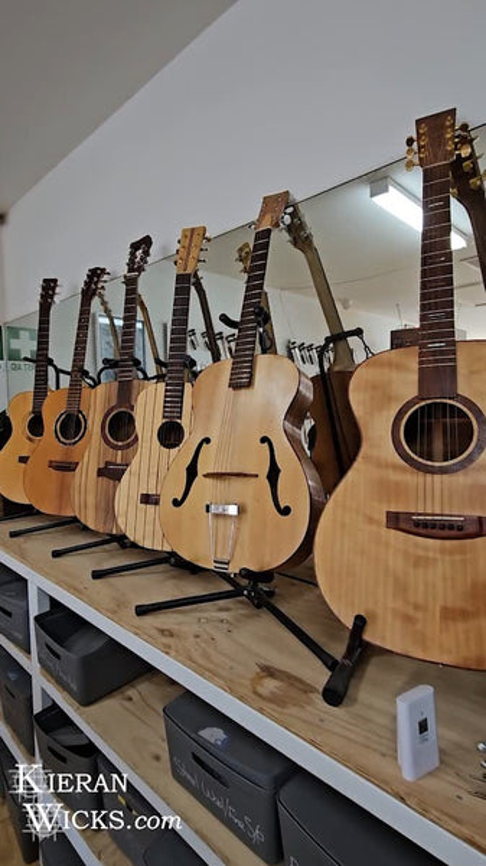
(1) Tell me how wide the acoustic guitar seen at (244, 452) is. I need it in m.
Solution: 0.346 m
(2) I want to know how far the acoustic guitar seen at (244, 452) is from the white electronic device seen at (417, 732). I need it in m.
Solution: 0.815 m
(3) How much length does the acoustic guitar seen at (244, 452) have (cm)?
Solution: 104.7 cm
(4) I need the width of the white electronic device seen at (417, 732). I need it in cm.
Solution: 6.4 cm
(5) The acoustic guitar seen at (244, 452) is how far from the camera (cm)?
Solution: 153.6 cm
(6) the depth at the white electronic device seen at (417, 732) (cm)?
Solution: 90.8 cm
